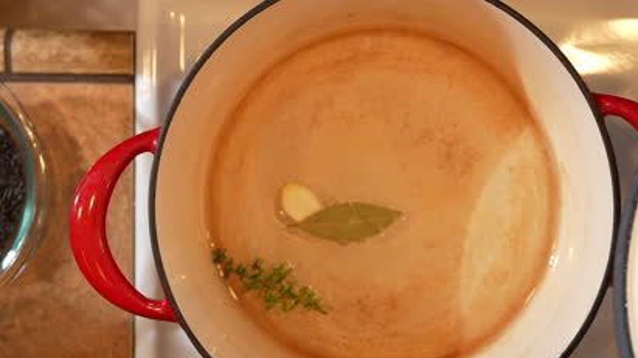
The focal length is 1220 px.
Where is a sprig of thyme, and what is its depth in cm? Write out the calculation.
Position in the image: (269, 282)
Endpoints: (211, 254), (326, 312)
Size in pixels = sqrt((326 - 211)^2 + (312 - 254)^2) = 129 px
Real size ≈ 7.8 cm
Depth = focal length * real size / size in pixels = 1220 * 7.8 / 129 = 73.8 cm
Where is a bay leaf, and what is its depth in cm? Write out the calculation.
Position in the image: (348, 222)
Endpoints: (298, 227), (399, 216)
Size in pixels = sqrt((399 - 298)^2 + (227 - 216)^2) = 102 px
Real size ≈ 6.2 cm
Depth = focal length * real size / size in pixels = 1220 * 6.2 / 102 = 74.2 cm
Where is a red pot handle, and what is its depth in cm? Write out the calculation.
Position in the image: (97, 236)
Endpoints: (104, 155), (117, 306)
Size in pixels = sqrt((117 - 104)^2 + (306 - 155)^2) = 152 px
Real size ≈ 8.3 cm
Depth = focal length * real size / size in pixels = 1220 * 8.3 / 152 = 66.6 cm
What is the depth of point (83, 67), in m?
0.763
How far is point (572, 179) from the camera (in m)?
0.729
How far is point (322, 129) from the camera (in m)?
0.747
